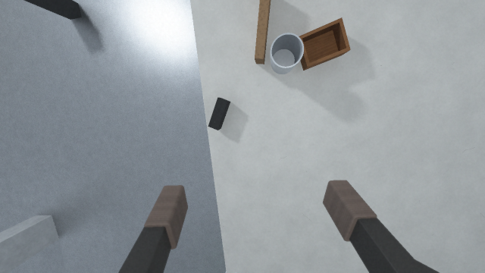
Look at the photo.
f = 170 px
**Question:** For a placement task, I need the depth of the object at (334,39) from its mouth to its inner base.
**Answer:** Approximately 3 centimeters.

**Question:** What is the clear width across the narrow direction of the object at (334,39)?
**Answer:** Approximately 5 centimeters.

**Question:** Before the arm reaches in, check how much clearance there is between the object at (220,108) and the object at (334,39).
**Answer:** Approximately 17 centimeters.

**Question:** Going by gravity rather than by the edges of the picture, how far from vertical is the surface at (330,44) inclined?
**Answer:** Approximately 90 degrees.

